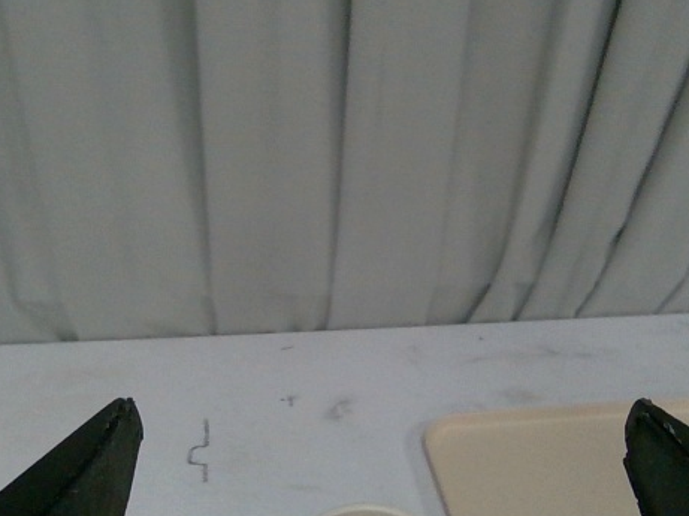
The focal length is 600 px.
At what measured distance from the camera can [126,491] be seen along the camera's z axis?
0.304 ft

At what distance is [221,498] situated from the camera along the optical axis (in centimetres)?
44.2

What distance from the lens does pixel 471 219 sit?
0.595 meters

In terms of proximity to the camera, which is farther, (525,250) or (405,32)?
(525,250)

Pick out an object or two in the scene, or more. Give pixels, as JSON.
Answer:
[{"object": "plate", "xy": [556, 510]}]

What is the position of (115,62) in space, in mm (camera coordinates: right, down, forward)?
(-175, -150, 452)

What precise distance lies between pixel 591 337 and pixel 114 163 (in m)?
0.521

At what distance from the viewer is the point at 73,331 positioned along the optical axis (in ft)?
1.923

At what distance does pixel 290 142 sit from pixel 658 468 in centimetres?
44.2

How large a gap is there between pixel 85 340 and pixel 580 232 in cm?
51.9

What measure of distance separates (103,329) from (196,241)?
0.146 metres

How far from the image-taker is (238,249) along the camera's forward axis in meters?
0.554

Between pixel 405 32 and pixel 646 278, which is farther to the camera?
pixel 646 278

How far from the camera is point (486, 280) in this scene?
2.105 ft

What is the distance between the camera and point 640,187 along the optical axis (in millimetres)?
612

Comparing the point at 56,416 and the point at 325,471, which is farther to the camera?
the point at 56,416

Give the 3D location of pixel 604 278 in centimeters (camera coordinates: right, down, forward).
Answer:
(28.3, 2.3, 66.2)

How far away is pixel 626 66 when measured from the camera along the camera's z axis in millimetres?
530
